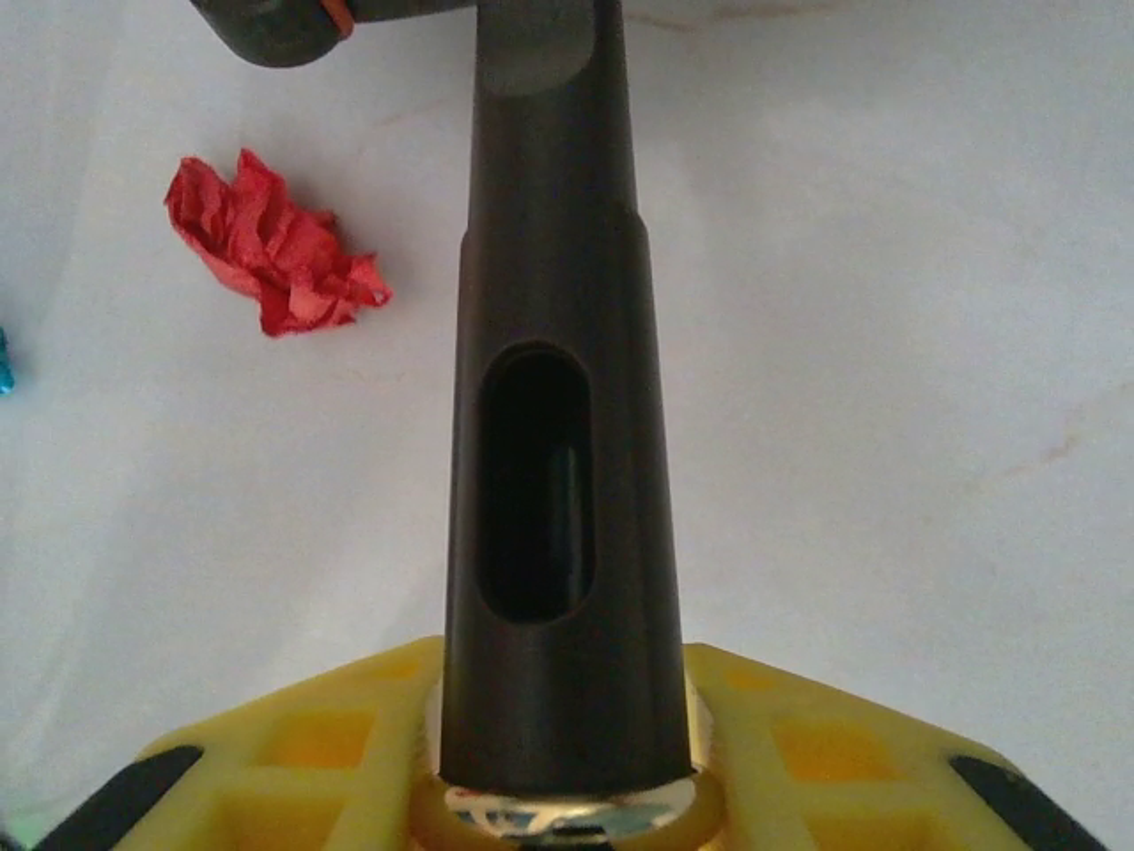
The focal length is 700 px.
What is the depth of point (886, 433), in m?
0.161
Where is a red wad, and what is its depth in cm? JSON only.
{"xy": [266, 249], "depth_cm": 18.4}
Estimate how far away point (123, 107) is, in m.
0.223
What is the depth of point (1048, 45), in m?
0.136
